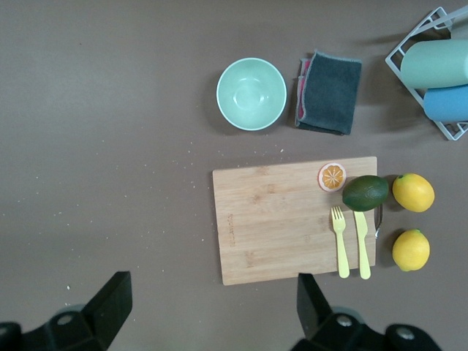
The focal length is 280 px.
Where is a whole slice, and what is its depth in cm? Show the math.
Position in the image: (332, 175)
Opposite edges: (332, 162), (332, 191)
Size in the image = 191 - 162 = 29 px
Actual size ≈ 5.7 cm
Distance from the camera = focal length * actual size / size in the image = 280 * 5.7 / 29 = 55.0 cm
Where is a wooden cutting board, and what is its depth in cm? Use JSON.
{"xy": [276, 235], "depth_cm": 56.8}
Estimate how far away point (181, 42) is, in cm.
50.6
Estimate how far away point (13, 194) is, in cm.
52.1
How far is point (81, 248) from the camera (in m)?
0.550
